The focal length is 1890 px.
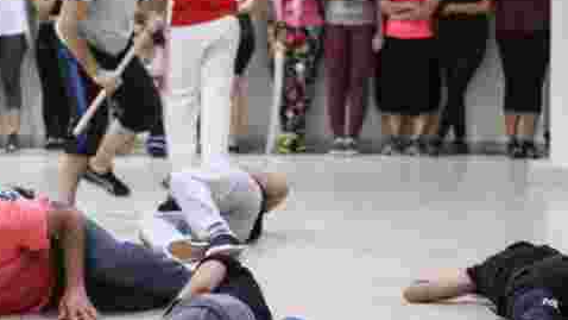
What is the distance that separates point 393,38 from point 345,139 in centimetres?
105

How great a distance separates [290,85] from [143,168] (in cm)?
284

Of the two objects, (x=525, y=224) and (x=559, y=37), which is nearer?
(x=525, y=224)

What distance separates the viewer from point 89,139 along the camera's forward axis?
1114 centimetres

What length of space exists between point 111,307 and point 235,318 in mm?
2039

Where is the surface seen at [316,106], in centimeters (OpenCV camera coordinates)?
(32, -53, 1870)

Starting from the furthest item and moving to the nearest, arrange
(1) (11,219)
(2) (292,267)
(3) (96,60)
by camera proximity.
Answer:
(3) (96,60) > (2) (292,267) > (1) (11,219)

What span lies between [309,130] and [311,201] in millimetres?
6561

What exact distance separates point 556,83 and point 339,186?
1765 millimetres

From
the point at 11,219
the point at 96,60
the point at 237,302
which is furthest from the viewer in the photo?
the point at 96,60

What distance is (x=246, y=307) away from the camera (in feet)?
18.0

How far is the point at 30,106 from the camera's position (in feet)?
61.7

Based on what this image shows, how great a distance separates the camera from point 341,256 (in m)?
9.20

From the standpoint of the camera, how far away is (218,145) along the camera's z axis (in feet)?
33.5

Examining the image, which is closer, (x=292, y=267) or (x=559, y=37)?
(x=292, y=267)

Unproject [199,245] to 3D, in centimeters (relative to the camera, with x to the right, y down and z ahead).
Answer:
(-38, 38, 841)

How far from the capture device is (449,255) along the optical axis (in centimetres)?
919

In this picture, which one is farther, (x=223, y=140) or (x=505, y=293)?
(x=223, y=140)

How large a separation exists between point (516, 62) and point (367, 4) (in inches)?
60.0

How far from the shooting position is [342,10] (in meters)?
17.8

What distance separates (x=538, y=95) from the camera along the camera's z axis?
17.3 metres

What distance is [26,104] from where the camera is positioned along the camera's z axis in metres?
18.8

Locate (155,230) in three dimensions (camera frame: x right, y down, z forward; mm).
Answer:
(-583, 317, 8540)
